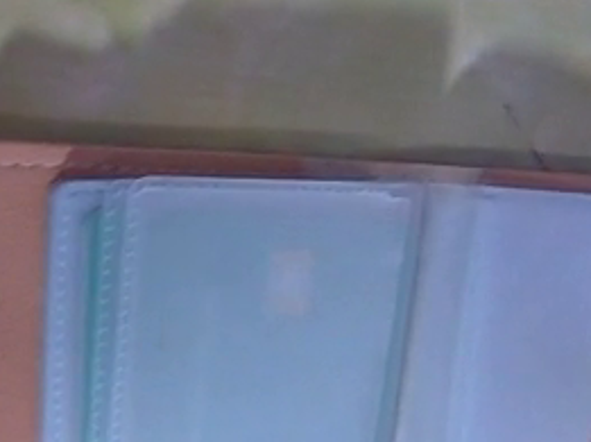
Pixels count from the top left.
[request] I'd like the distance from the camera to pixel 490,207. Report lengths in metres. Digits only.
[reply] 0.170
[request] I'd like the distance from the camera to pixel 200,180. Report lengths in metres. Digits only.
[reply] 0.131
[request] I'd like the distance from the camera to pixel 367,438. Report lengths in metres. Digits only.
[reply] 0.157
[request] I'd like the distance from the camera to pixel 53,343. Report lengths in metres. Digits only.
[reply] 0.122
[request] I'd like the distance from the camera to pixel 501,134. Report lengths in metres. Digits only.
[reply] 0.186
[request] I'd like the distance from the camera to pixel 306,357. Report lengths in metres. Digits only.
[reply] 0.146
